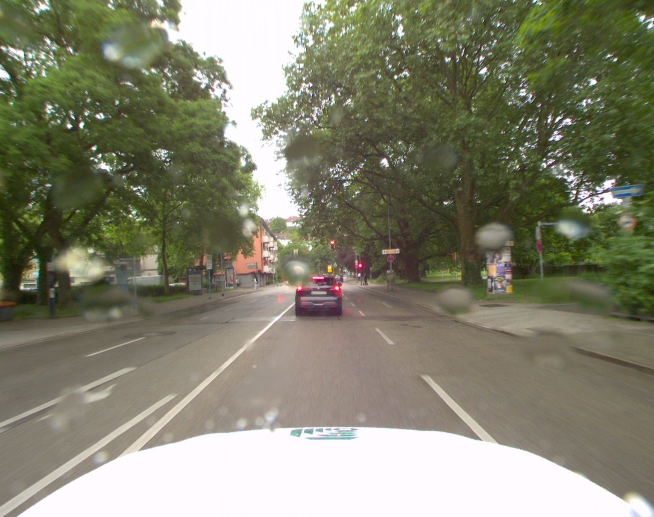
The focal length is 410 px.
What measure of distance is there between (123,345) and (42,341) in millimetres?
3727

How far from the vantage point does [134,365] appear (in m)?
7.39

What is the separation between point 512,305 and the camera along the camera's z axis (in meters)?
17.3

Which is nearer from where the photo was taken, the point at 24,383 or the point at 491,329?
the point at 24,383

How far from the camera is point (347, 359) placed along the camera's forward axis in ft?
24.5

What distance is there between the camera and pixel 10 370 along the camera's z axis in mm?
7457

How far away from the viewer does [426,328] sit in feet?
39.1

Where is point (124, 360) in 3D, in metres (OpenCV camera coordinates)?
(-3.94, 1.96, 7.89)

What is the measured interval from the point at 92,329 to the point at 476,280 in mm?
22979

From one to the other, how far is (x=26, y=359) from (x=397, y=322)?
10.0 m

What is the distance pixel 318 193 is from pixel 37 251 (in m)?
20.4

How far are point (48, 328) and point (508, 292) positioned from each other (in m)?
20.4

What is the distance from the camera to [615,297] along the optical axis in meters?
10.7

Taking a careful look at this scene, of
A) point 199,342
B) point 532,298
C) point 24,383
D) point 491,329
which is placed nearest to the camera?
point 24,383

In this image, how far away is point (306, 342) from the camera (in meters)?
9.52

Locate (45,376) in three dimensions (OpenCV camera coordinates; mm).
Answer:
(-4783, 1965, 6861)

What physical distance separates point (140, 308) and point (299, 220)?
1012 inches

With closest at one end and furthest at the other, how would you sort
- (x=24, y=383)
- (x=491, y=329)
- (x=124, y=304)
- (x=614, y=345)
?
(x=24, y=383) → (x=614, y=345) → (x=491, y=329) → (x=124, y=304)

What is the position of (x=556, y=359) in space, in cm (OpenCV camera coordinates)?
(390, 171, 710)

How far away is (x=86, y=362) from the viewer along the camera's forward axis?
8.02m

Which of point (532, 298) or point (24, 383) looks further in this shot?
point (532, 298)

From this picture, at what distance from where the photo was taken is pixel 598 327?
969 cm

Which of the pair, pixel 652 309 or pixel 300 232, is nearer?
pixel 652 309
